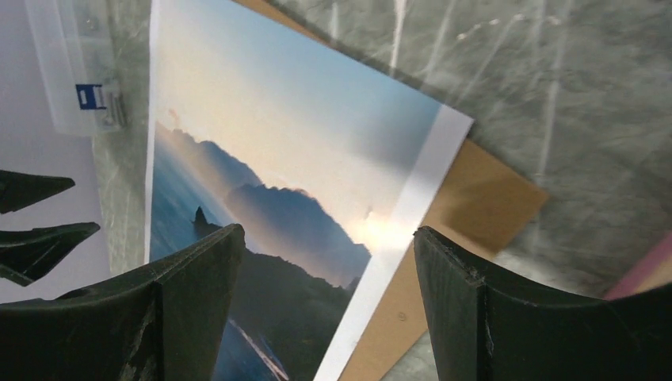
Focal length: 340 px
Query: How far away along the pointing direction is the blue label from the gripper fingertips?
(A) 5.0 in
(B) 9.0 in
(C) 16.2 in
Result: B
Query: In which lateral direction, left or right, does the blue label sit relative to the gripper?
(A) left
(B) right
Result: A
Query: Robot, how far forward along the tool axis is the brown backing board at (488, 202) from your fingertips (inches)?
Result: 0.4 in
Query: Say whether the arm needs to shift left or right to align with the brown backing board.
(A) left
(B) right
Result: B
